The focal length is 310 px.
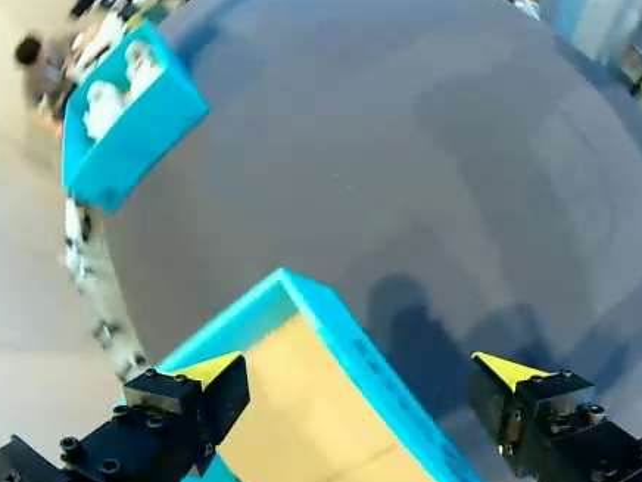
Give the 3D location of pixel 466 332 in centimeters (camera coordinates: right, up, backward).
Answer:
(16.9, -11.0, -32.9)

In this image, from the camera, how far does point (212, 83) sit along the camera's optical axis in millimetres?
565

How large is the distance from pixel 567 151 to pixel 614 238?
0.147m

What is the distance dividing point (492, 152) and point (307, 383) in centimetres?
39.6

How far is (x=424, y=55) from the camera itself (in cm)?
43.9

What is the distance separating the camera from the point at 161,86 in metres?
0.429

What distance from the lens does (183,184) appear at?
1.670 feet

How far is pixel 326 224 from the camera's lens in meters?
0.412

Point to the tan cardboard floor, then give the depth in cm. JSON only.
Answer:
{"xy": [320, 462], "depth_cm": 33.3}

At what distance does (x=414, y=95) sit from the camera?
0.424 metres

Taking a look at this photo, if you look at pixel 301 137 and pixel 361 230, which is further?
pixel 301 137

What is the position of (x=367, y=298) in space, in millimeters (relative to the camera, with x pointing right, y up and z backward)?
(56, -70, -373)

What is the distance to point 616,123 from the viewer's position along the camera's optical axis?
312mm

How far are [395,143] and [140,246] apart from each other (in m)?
0.471

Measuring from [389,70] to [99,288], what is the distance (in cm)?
198.5

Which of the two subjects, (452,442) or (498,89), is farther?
(498,89)

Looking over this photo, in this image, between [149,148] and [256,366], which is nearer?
[256,366]

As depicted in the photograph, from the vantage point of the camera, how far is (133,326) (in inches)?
18.69
